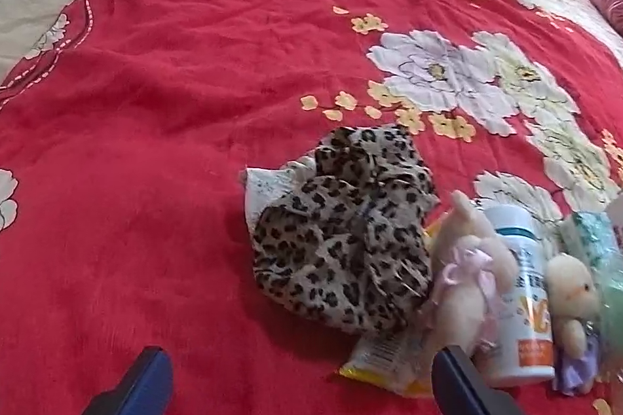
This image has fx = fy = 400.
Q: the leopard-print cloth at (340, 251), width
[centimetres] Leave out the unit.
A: 7.8
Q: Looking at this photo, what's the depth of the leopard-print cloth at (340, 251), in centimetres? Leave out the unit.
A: 18.3
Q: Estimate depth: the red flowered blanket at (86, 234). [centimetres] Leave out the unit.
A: 20.4
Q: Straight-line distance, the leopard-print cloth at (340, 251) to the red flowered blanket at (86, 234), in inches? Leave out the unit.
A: 5.6
